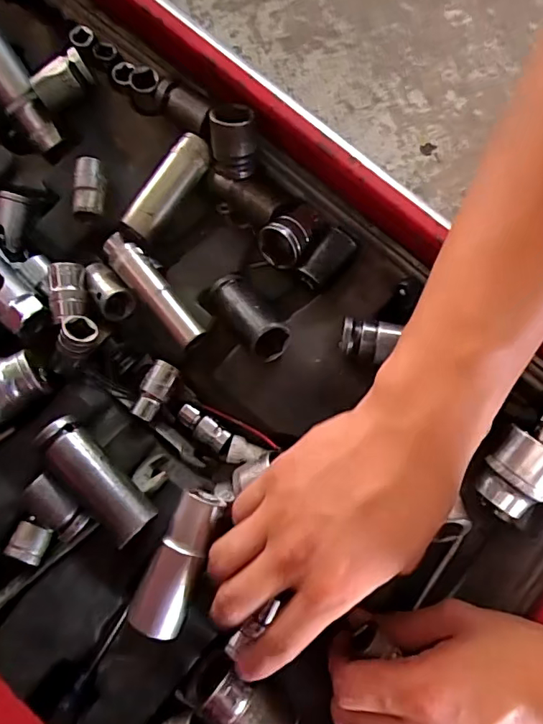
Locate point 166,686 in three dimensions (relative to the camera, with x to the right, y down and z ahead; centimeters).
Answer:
(-6.0, 18.5, 29.1)

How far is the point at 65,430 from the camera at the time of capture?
0.291 meters

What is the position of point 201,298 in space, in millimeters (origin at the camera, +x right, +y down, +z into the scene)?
(-46, -42, 336)

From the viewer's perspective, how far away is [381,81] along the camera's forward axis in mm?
1134

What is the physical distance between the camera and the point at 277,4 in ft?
3.763

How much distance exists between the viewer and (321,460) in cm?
24.7

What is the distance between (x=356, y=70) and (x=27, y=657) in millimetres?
1219

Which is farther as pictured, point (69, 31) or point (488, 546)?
point (69, 31)

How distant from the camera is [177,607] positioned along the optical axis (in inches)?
11.07

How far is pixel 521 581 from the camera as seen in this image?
0.299 meters

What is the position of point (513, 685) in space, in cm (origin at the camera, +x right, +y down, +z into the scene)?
(11.0, 14.8, 23.3)

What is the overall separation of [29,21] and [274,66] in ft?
2.897

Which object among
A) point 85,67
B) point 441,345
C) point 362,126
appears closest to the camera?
point 441,345

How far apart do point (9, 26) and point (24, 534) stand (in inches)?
13.95

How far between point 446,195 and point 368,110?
0.263 m

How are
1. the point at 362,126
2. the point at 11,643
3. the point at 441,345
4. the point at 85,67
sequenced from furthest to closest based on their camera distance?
the point at 362,126, the point at 85,67, the point at 11,643, the point at 441,345

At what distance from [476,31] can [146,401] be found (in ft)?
4.218

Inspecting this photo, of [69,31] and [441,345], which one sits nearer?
[441,345]

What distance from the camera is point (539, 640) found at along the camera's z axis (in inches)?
9.81

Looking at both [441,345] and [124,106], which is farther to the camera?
[124,106]

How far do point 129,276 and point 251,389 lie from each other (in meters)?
0.105

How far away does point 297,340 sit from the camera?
327 mm

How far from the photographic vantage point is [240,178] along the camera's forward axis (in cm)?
34.4
